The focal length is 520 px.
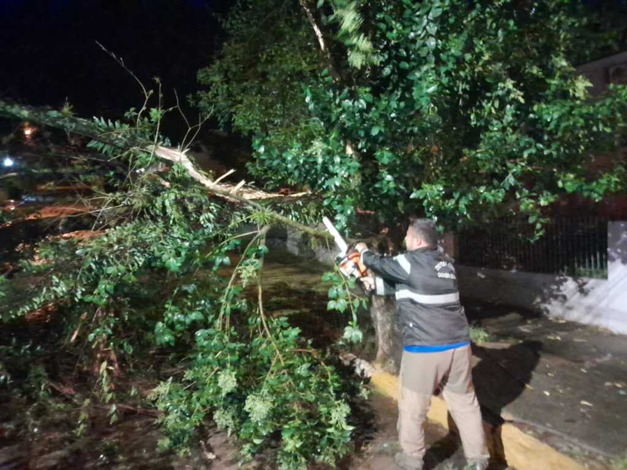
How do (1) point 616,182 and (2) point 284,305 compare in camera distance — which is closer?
(1) point 616,182

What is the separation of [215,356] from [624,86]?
14.3 feet

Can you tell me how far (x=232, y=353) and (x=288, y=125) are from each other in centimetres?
302

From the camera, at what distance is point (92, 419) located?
16.4 ft

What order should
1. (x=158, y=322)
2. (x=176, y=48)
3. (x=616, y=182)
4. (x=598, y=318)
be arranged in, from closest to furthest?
(x=158, y=322) < (x=616, y=182) < (x=598, y=318) < (x=176, y=48)

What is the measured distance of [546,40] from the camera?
18.0 feet

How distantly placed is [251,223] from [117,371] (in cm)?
235

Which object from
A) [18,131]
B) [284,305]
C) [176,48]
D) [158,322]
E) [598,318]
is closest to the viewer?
[158,322]

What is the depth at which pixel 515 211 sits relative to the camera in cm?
580

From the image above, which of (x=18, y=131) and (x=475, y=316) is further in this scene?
(x=475, y=316)

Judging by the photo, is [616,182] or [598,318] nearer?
[616,182]

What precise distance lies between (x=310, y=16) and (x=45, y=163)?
320 cm

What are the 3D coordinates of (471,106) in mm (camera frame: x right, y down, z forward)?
(1517, -1230, 5031)

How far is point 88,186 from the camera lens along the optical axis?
5129 mm

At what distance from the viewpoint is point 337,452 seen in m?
3.97

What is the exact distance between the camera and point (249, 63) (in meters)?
7.07

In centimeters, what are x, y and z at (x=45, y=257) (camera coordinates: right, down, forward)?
(-229, 20, 447)

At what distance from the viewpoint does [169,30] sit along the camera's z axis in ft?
37.7

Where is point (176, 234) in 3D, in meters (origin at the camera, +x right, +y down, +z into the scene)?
(-1.12, 0.00, 4.27)

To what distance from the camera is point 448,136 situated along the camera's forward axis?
495 cm

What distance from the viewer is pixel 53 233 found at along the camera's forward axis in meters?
5.46

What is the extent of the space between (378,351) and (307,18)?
3.76 meters

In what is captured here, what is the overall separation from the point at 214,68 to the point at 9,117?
2615 mm
